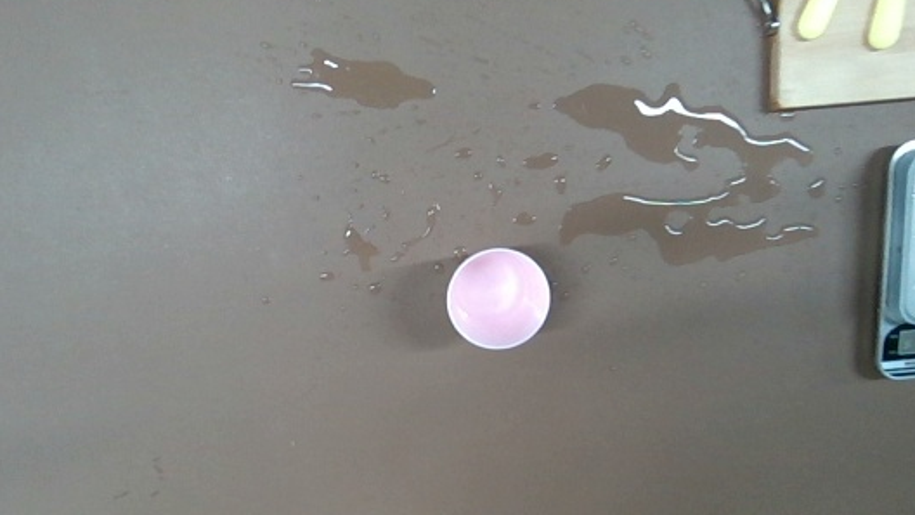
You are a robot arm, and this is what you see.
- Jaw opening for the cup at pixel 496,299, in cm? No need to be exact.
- about 9cm
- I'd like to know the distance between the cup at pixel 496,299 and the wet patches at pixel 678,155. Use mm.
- about 194mm
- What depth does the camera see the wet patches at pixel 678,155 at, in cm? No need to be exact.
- about 56cm
